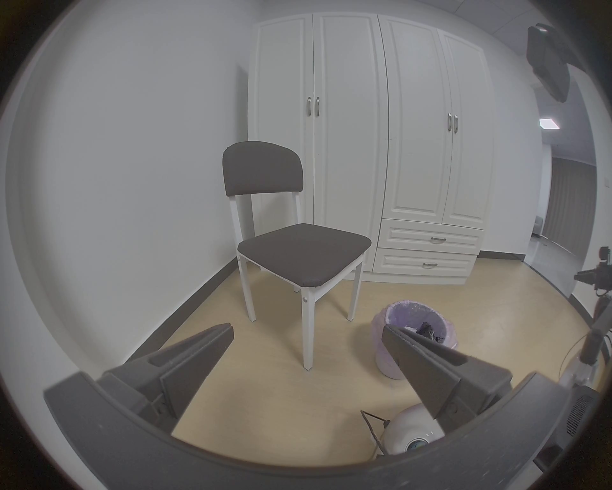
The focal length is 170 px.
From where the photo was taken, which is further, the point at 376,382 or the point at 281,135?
the point at 281,135

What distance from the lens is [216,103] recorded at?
0.77 m

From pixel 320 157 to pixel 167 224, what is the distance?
84.3 cm

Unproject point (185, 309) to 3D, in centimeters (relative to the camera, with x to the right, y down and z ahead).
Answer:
(-64.4, 34.3, 73.7)

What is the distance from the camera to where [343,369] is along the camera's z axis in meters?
0.54

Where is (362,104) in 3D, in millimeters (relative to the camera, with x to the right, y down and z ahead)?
(301, -741, 674)

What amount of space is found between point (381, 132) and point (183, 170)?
1.04 meters

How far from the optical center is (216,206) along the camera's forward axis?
3.188 ft

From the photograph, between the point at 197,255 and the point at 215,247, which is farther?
the point at 215,247

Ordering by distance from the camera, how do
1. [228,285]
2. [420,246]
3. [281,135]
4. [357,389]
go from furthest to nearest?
1. [228,285]
2. [420,246]
3. [281,135]
4. [357,389]

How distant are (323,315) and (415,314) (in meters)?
0.45

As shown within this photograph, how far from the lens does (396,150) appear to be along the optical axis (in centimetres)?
73.7

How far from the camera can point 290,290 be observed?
101.5 centimetres

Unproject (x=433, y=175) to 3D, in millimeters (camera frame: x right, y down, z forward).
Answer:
(724, -400, 741)

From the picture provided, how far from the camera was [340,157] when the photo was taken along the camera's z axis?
2.668 ft

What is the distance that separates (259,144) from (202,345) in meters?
0.68

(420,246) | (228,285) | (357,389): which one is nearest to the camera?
(357,389)

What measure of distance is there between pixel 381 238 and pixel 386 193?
0.871ft

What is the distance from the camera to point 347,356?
23.39 inches

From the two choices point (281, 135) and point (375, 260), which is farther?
point (375, 260)

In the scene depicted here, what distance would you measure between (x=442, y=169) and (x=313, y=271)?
0.96 metres

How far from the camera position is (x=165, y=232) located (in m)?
0.62

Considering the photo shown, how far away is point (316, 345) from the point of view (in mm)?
650
